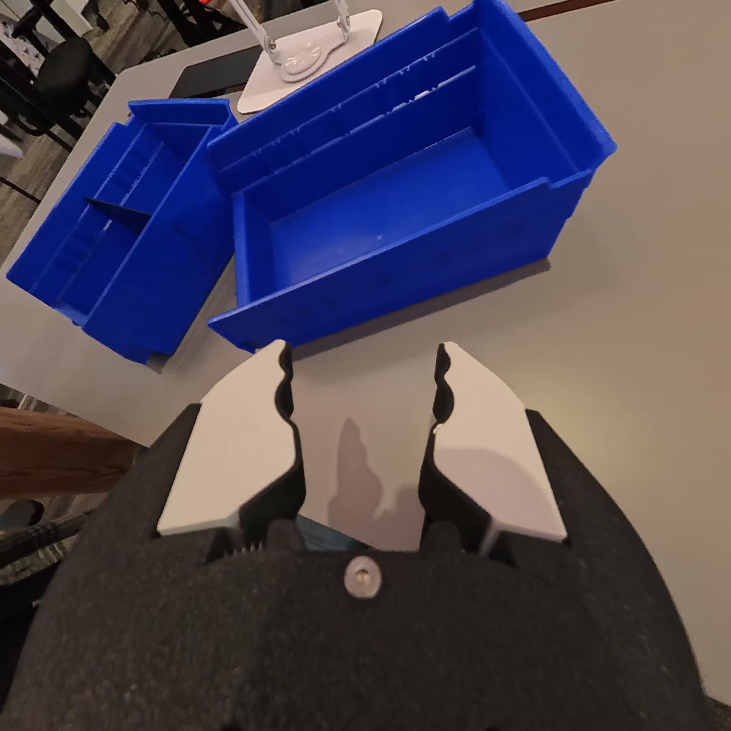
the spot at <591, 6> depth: 329 millimetres.
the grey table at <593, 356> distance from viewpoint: 229 millimetres.
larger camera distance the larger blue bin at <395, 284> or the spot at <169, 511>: The larger blue bin at <395, 284>.
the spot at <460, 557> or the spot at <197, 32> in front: The spot at <460, 557>.
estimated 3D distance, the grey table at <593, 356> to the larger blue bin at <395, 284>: 158 millimetres.
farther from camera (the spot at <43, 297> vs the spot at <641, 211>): The spot at <43, 297>.
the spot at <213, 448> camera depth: 75 millimetres.
